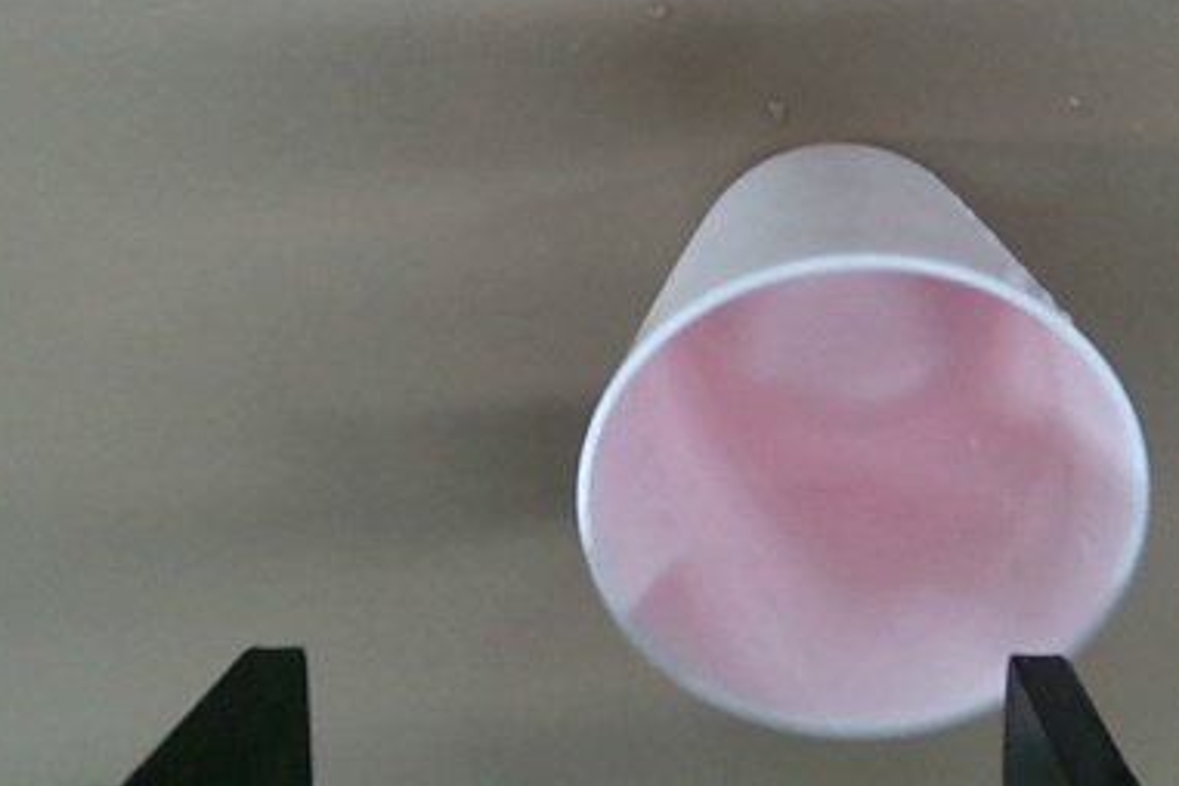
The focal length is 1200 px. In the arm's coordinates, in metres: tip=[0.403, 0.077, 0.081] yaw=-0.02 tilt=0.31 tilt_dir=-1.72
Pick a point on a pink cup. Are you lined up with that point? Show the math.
Pink cup: at (821, 574)
Going straight down, the gripper lands at: (663, 671)
Offset right in the picture ≈ 0.023 m
Offset up in the picture ≈ -0.006 m (measured parallel to the ground, though from here the point appears above the landing spot)
Picture right, in the arm's axes = (cos(yaw), sin(yaw)) = (cos(-0.02), sin(-0.02)) = (1.000, -0.020)
Picture up, in the arm's axes = (-sin(yaw), cos(yaw)) = (0.020, 1.000)
Move = offset right · picture right + offset up · picture up = 0.023 · (1.000, -0.020) + (-0.006) · (0.020, 1.000) = (0.023, -0.006) m
Target = tip + move = (0.403, 0.077) + (0.023, -0.006) = (0.426, 0.071) m
Distance to move = √(0.023² + (-0.006)²) = 0.024 m
Lined up (within 0.02 m)? 0.024 ≥ 0.02, so no
